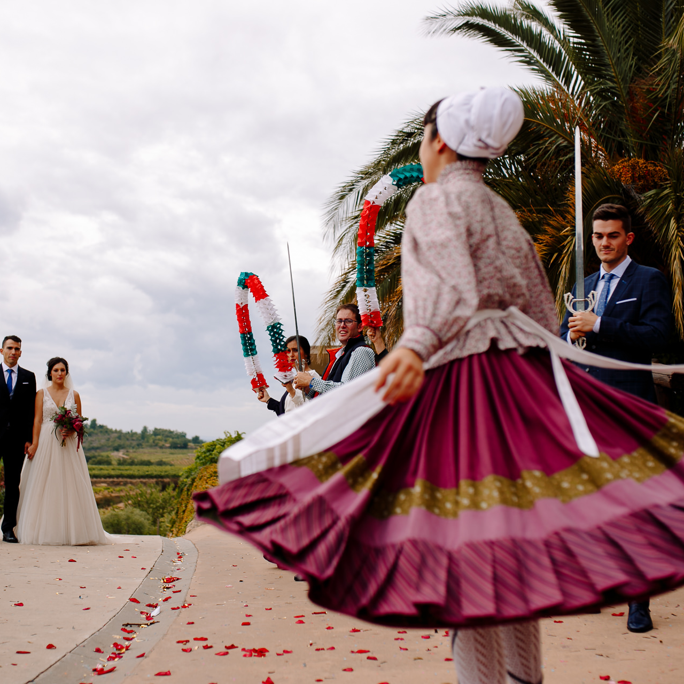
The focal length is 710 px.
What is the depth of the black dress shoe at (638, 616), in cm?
403.9
